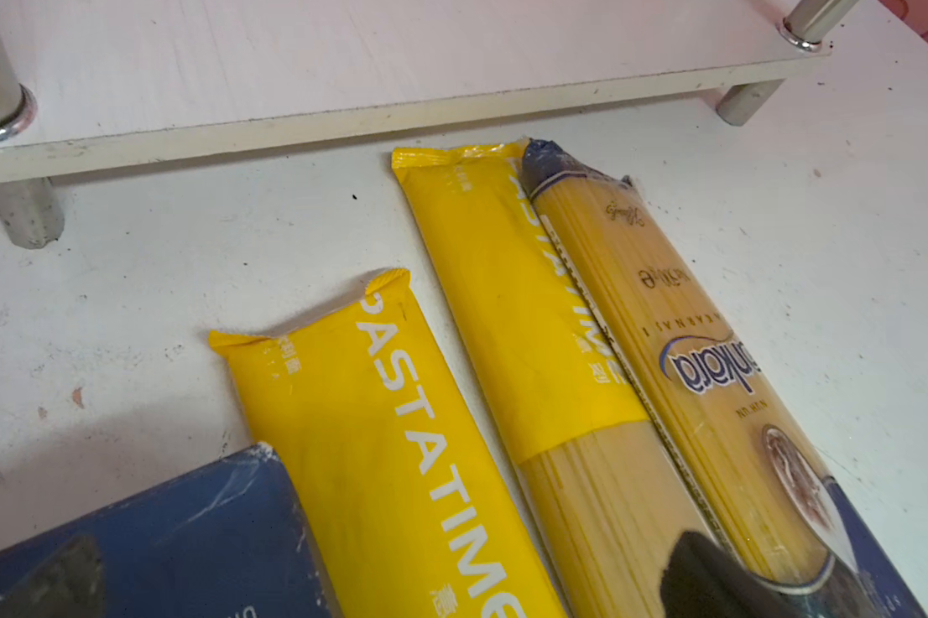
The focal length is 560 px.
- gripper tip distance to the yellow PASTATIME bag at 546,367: 15.7 cm
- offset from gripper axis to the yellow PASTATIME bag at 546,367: right 7.1 cm; down 5.8 cm
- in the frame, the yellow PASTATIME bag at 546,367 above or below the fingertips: above
